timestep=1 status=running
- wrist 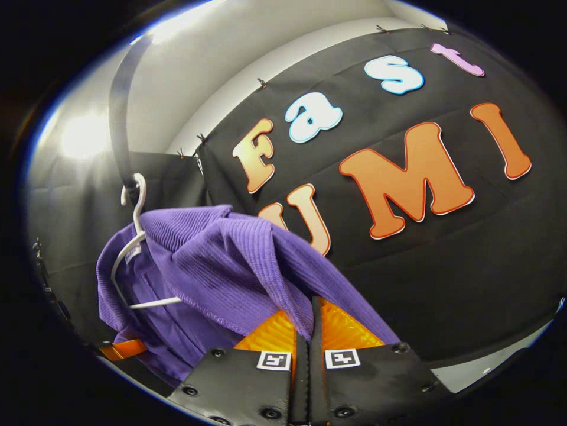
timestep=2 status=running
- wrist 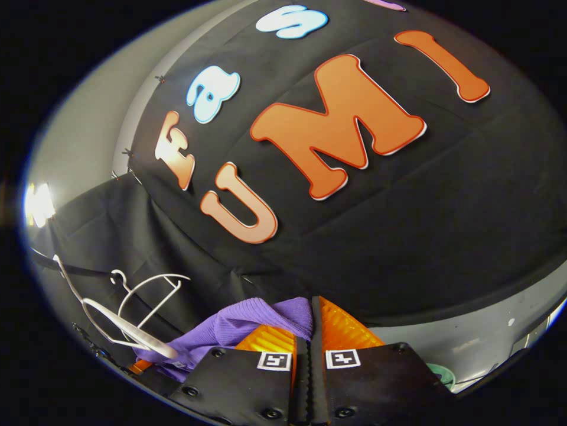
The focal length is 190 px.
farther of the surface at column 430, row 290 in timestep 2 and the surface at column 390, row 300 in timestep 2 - The surface at column 390, row 300 in timestep 2.
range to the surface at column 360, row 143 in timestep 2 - 42 cm.
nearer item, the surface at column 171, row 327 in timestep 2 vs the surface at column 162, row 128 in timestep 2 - The surface at column 162, row 128 in timestep 2.
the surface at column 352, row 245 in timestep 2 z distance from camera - 59 cm.
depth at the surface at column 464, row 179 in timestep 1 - 37 cm.
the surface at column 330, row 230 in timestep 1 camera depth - 66 cm.
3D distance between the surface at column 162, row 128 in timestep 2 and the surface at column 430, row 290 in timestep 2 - 143 cm.
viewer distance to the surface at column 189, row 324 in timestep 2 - 83 cm.
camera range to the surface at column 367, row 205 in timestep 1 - 57 cm.
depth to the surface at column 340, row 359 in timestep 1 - 6 cm.
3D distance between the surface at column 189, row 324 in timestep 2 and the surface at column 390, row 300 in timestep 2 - 110 cm.
